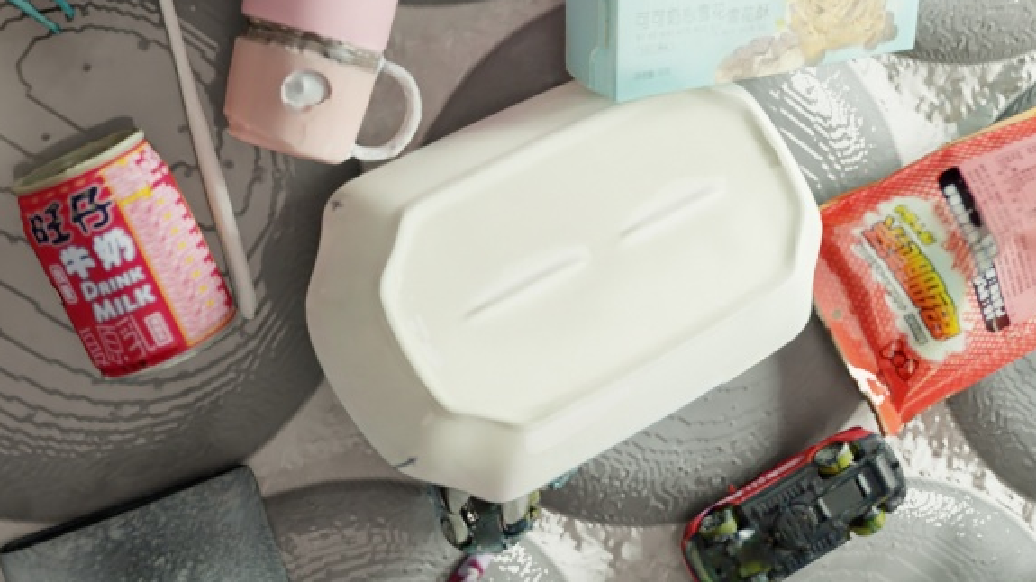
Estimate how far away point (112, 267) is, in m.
0.680
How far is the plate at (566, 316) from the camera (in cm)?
74.7
